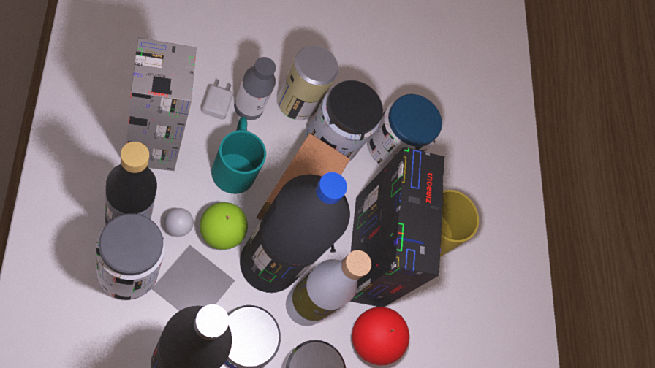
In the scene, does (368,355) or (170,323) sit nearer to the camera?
(170,323)

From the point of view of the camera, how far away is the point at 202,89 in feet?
3.54

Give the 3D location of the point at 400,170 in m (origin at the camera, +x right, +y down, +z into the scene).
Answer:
(0.094, -0.017, 0.906)

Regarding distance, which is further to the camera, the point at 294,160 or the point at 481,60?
the point at 481,60

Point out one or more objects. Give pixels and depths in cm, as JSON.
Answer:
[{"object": "bottle", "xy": [256, 89], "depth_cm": 100.2}, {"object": "jar", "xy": [129, 256], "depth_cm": 81.9}]

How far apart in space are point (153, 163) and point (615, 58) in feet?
6.45

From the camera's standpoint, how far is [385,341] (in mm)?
942

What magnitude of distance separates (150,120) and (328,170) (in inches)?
10.53

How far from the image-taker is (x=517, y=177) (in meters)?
1.19

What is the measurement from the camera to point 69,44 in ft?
3.42

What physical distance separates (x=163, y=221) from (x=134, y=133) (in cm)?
14.5

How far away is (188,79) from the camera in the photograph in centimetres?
83.3

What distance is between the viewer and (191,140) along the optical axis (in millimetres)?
1044

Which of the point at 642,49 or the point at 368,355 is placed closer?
the point at 368,355

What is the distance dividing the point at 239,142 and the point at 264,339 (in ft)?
0.93

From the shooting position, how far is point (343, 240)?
1057 mm

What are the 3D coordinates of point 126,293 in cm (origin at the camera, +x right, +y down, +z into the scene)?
(-25.6, 14.0, 89.6)

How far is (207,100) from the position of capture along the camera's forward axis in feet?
3.46
